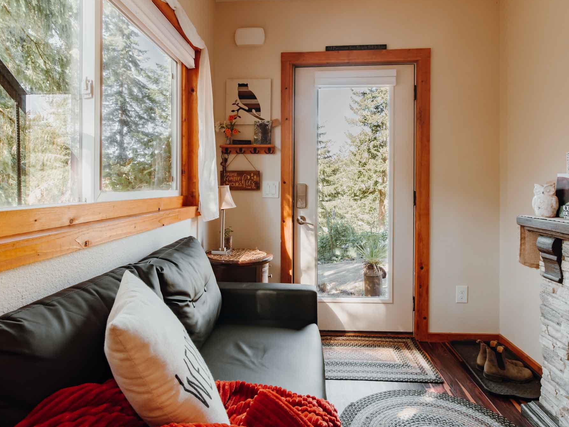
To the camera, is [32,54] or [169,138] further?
[169,138]

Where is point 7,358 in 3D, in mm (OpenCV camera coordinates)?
(-558, 296, 754)

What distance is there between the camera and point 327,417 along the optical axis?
3.15ft

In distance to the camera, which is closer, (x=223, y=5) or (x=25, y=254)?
(x=25, y=254)

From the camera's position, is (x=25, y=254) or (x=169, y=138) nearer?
(x=25, y=254)

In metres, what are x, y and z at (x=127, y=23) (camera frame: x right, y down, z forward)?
(-0.73, -0.90, 1.69)

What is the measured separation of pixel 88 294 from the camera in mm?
1045

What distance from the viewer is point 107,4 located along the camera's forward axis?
5.04 feet

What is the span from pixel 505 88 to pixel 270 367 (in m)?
2.51

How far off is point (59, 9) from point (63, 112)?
366 millimetres

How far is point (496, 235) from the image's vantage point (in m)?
2.42

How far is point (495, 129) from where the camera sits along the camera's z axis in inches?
94.8

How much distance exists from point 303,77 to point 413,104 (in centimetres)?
89

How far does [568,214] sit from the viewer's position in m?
1.43

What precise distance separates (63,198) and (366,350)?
2.04 metres

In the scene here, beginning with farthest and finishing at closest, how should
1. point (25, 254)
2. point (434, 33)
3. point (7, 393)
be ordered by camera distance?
point (434, 33), point (25, 254), point (7, 393)

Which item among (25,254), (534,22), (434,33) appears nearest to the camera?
(25,254)

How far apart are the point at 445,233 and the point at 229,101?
6.50 feet

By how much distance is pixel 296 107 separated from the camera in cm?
267

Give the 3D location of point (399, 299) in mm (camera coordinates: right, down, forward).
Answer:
(925, 681, 2580)

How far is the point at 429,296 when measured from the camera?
251 cm

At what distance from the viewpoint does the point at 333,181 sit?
2.66 metres

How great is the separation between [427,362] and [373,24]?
8.22 feet
